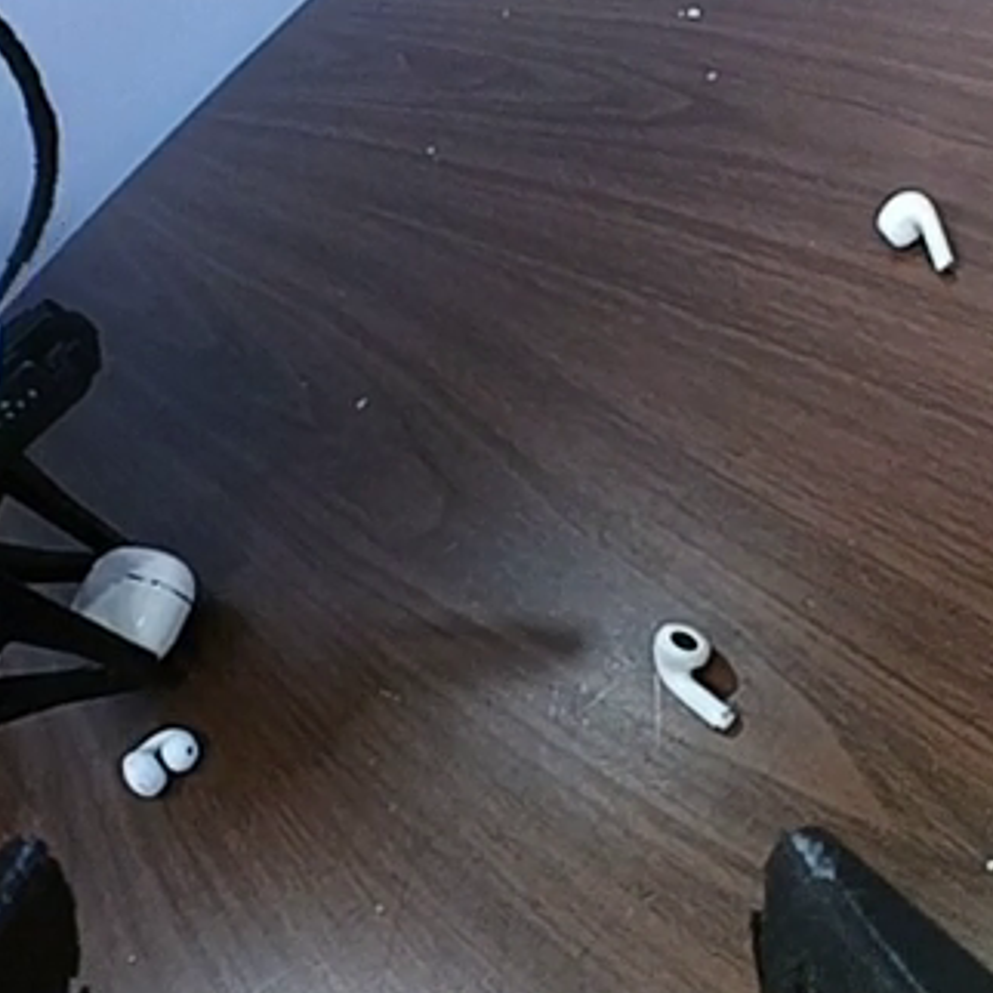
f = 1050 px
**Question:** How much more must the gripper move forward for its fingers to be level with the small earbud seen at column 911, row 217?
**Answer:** Around 23.1 centimetres.

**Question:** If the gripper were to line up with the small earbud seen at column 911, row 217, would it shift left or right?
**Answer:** Right.

